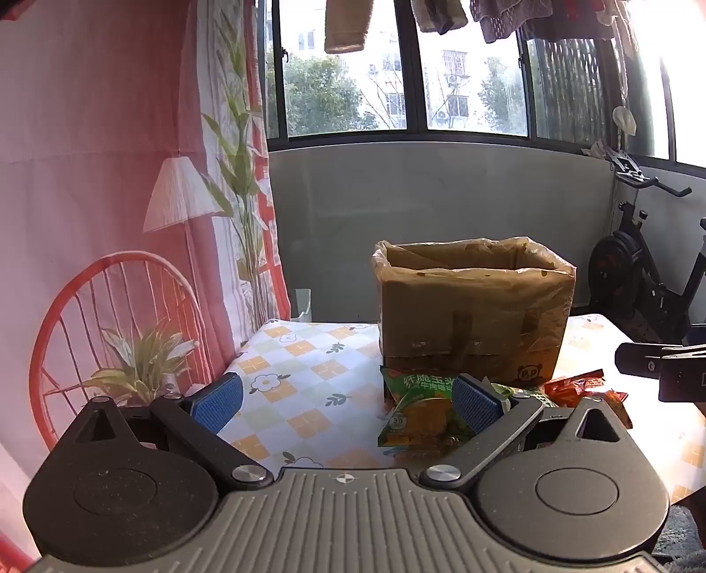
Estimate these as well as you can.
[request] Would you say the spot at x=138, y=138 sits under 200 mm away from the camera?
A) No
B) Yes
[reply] A) No
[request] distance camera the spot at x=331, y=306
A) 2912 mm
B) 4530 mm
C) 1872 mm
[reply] C) 1872 mm
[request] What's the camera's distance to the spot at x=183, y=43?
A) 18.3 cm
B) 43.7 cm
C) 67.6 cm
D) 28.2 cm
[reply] B) 43.7 cm
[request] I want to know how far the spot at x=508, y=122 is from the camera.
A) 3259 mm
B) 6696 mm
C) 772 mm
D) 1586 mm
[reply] D) 1586 mm
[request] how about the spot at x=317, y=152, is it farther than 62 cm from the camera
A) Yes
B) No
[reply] A) Yes
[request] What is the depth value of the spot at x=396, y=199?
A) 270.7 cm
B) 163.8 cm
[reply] B) 163.8 cm
